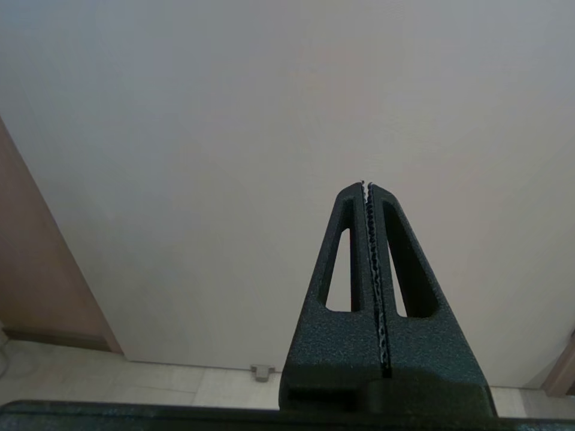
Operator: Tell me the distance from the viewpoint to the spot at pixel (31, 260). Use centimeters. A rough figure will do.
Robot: Around 83 cm.
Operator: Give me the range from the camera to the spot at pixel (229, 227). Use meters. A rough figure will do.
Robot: Around 0.63 m.
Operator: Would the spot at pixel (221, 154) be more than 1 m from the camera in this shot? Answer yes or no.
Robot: No.
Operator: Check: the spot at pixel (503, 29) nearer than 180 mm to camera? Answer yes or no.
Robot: No.
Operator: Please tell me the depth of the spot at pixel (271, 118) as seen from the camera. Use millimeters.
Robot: Around 502 mm.
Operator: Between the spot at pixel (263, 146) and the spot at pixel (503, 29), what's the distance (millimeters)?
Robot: Around 313 mm.
